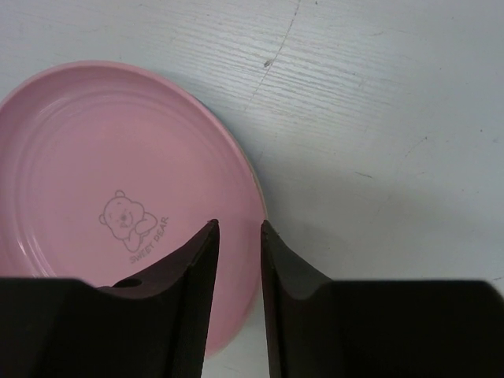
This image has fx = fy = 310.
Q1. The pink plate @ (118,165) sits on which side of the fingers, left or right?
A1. Left, as far as I can tell.

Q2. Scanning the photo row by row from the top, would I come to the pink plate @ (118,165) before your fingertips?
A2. Yes.

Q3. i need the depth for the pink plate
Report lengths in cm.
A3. The pink plate sits about 20.5 centimetres away.

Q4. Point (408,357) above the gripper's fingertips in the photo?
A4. No.

